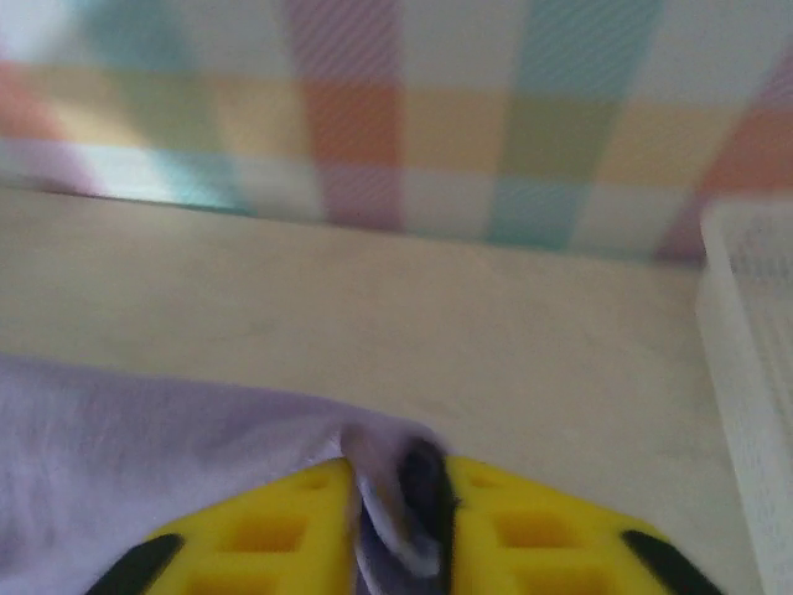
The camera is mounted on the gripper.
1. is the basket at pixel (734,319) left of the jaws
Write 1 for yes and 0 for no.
0
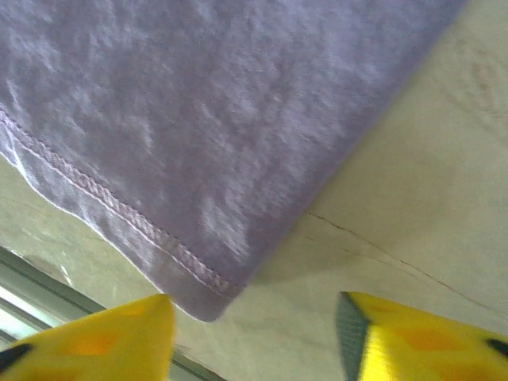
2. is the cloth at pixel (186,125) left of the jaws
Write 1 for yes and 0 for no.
1
